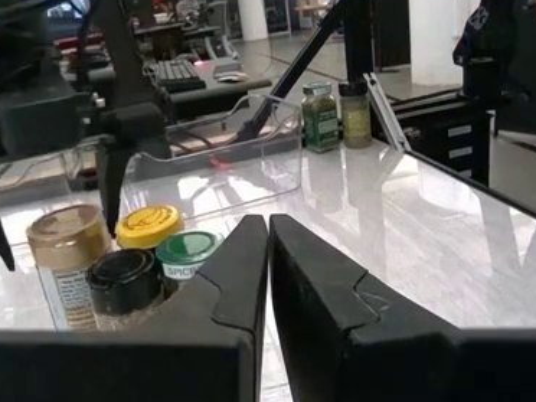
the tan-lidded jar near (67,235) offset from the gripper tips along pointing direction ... 19.7 centimeters
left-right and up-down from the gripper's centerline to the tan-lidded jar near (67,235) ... 12.4 centimeters left, 11.5 centimeters down
